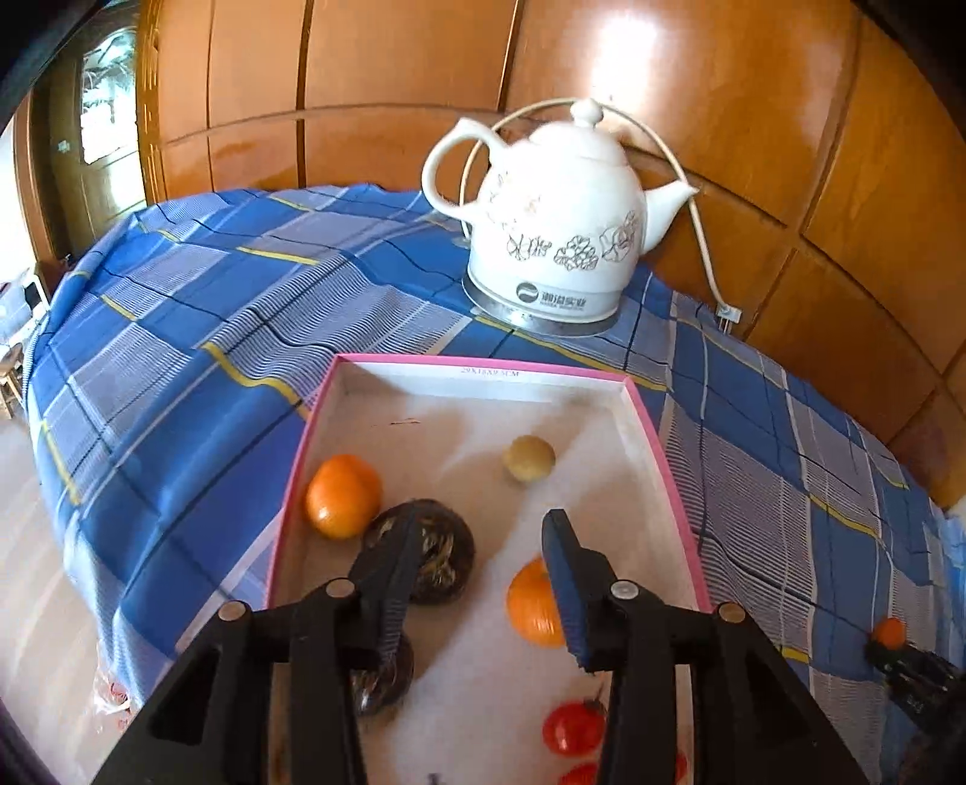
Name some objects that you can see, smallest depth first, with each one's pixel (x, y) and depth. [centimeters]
1. dark brown mushroom: [372, 692]; 10.3 cm
2. white cardboard box: [476, 706]; 12.0 cm
3. orange fruit: [532, 611]; 12.6 cm
4. dark brown mushroom: [448, 549]; 14.3 cm
5. orange fruit: [344, 494]; 14.9 cm
6. small brown longan: [529, 458]; 18.2 cm
7. white ceramic kettle: [561, 220]; 23.1 cm

